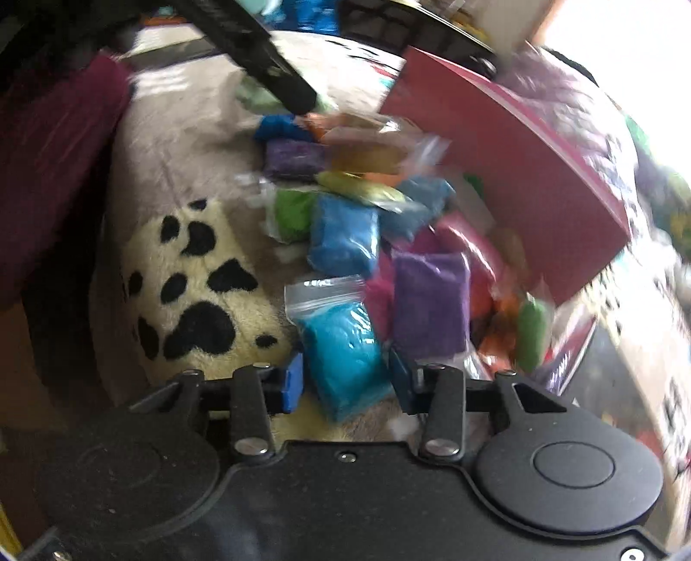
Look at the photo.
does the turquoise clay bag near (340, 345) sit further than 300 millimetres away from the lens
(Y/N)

N

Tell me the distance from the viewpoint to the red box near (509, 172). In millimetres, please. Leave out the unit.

240

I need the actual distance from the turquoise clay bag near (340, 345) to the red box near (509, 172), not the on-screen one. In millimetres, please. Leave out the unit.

219

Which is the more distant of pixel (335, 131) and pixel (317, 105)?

pixel (335, 131)

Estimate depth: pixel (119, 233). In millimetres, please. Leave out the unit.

177

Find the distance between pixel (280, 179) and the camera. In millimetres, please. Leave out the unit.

219

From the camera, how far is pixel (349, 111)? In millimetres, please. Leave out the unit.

228

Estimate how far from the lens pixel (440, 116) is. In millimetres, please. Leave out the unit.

271

